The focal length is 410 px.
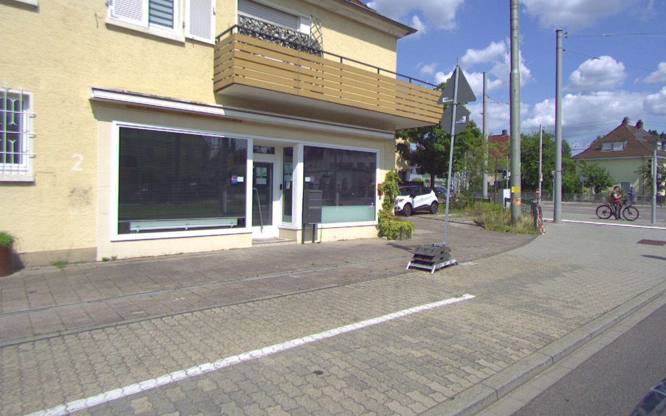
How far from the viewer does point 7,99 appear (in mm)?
6761

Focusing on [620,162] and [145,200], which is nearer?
[145,200]

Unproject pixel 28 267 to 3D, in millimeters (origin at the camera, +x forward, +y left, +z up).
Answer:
(6885, 5077, -959)

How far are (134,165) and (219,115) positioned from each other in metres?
2.07

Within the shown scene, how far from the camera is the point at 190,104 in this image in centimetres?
831

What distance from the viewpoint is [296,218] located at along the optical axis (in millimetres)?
10548

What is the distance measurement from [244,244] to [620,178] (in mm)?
61543

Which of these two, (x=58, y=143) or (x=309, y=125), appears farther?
(x=309, y=125)

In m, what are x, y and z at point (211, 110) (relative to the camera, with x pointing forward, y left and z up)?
(8.58, 2.59, 2.00)

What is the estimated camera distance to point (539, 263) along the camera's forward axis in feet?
27.3

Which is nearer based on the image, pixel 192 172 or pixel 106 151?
pixel 106 151

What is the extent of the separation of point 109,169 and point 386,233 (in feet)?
24.0

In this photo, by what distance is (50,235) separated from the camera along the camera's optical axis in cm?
718

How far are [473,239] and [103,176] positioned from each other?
992cm

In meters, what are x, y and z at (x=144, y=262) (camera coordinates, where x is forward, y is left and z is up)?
(7.57, 3.47, -0.96)

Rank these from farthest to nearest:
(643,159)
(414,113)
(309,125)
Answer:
(643,159) > (414,113) > (309,125)

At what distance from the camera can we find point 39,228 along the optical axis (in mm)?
7068

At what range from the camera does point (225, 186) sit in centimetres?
923

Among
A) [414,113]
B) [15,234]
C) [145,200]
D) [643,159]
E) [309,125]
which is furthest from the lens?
[643,159]

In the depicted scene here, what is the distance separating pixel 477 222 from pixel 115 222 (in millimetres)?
14239

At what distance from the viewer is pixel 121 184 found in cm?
791

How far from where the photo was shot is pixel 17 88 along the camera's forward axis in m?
6.77

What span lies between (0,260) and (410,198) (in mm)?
17835
